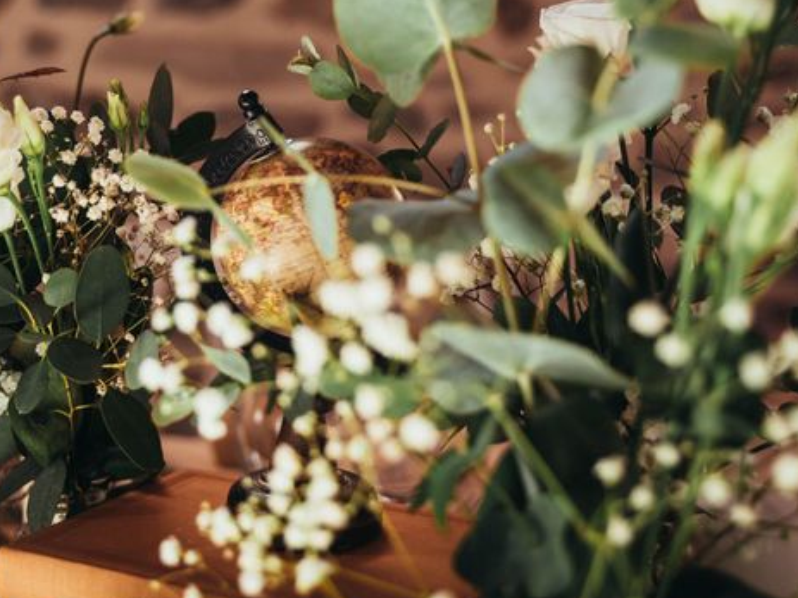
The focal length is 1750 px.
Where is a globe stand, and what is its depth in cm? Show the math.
Position in the image: (259, 479)
Endpoints: (238, 97), (335, 548)
Apparent span = sqrt((335 - 238)**2 + (548 - 97)**2) = 461 px
Physical span ~ 23.0 cm
Depth = focal length * physical span / apparent span = 1750 * 23.0 / 461 = 87.3 cm
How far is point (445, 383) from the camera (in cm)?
63.3
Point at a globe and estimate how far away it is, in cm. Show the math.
Position in the image: (286, 230)
Endpoints: (238, 307), (342, 142)
Apparent span = sqrt((342 - 238)**2 + (307 - 142)**2) = 195 px
Physical span ~ 9.3 cm
Depth = focal length * physical span / apparent span = 1750 * 9.3 / 195 = 83.5 cm
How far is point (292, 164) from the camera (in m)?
0.84
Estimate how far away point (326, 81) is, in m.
0.84
